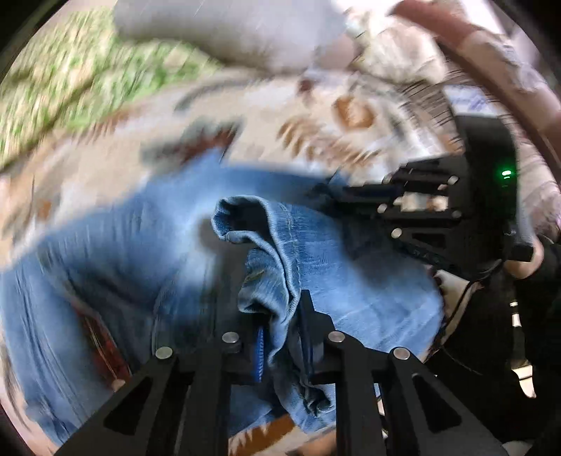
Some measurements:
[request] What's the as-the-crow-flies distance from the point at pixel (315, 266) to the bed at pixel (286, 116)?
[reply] 27.3 cm
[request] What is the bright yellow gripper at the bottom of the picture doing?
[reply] The gripper at the bottom is black, not yellow, and its fingers are at a fold of the fabric.
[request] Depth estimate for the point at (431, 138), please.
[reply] 42.8 cm
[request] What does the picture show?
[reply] It shows a black gripper at a raised fold of blue fabric lying on a patterned cloth, with another black device at the right.
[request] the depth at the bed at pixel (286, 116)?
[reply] 30.3 cm
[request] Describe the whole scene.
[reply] Blue denim-like fabric lies bunched up on a cream cloth with a brown leafy pattern, and a black gripper reaches in from the bottom with its fingers at a fold of the fabric. Another black mechanical device with a cable comes in from the right. Softer, blurrier fabrics in green, grey and reddish-brown fill the background.
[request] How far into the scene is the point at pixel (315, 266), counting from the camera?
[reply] 13.5 cm
